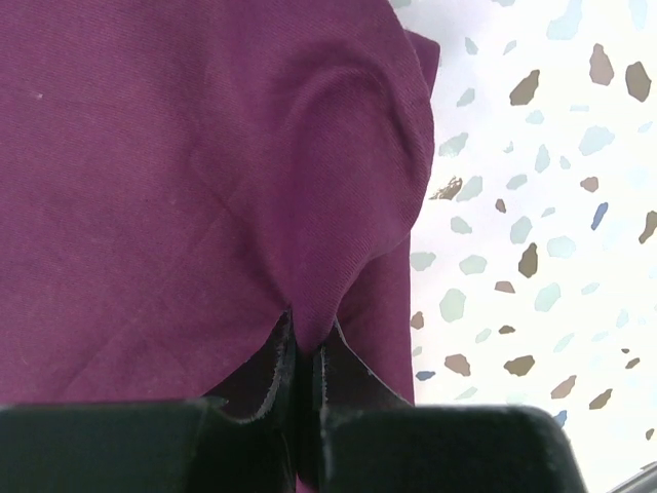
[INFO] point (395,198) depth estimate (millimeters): 115
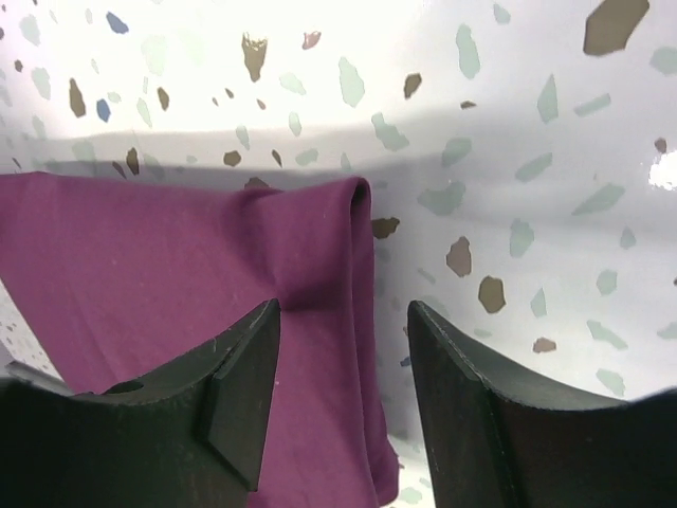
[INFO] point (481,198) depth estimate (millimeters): 173
